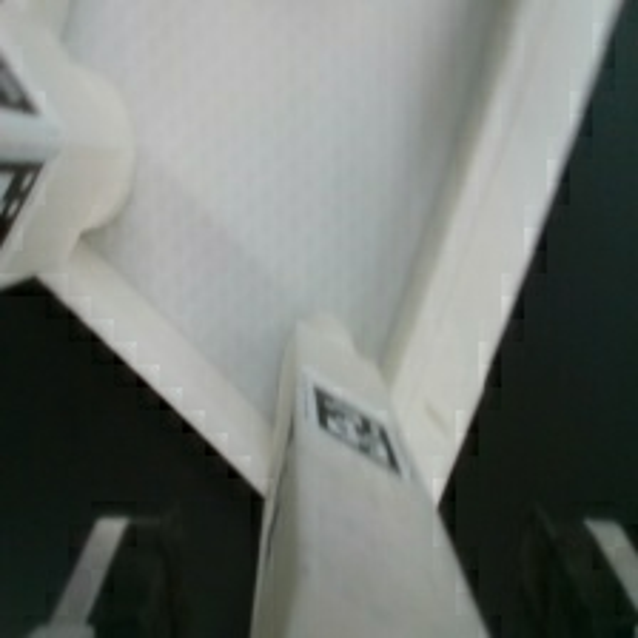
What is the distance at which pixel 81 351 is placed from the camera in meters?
0.18

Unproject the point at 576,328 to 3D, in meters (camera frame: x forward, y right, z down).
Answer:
(0.194, 0.108, 0.004)

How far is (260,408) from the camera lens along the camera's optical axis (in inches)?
7.32

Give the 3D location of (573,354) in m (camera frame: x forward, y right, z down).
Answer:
(0.195, 0.108, 0.010)

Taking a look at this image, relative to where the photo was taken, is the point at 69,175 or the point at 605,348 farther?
the point at 605,348

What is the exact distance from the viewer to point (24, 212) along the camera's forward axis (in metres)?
0.11

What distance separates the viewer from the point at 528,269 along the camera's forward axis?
0.19 metres

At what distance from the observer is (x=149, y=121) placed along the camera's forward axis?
6.79 inches

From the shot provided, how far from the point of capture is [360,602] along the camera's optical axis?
0.07 meters

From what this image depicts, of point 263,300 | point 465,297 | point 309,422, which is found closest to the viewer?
point 309,422

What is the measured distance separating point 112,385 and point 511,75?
165mm

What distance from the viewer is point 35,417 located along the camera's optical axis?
184 millimetres

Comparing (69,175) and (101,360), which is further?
(101,360)

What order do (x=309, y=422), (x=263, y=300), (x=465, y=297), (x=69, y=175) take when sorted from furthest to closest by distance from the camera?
(x=263, y=300) → (x=465, y=297) → (x=69, y=175) → (x=309, y=422)

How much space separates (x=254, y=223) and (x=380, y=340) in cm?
5.8

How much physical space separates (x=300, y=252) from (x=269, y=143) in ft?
0.09

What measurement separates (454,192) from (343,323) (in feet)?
0.17

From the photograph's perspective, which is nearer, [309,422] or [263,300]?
[309,422]

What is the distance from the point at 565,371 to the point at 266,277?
0.427 feet

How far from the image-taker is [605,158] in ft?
0.61

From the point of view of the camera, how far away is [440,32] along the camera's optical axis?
175 millimetres

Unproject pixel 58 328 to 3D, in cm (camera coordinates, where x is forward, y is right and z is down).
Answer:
(18.1, -10.6, 0.3)
